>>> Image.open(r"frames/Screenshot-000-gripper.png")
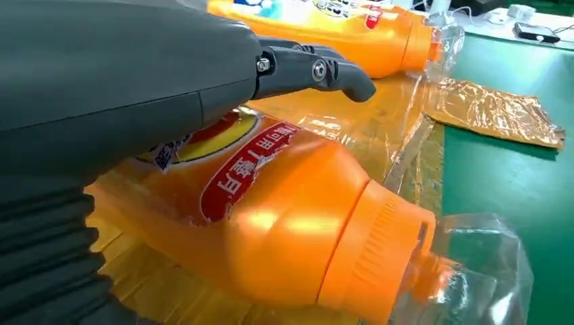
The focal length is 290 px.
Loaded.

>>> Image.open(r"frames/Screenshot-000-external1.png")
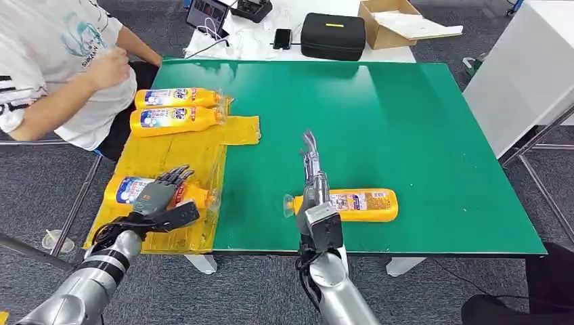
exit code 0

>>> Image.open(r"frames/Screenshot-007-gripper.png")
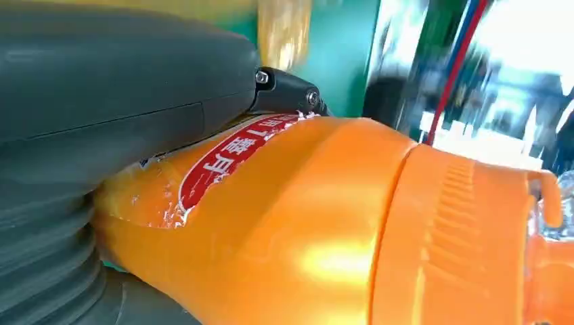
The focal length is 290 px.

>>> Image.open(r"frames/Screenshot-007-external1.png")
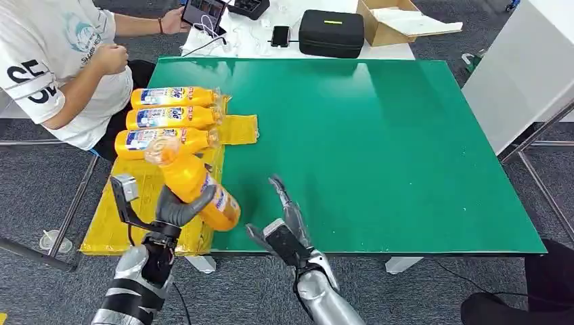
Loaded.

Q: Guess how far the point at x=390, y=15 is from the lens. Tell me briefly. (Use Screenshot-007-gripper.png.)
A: About 76.9 centimetres from the camera.
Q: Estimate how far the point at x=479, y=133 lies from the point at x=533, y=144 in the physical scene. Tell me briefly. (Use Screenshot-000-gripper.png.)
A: It comes to 3.7 centimetres.
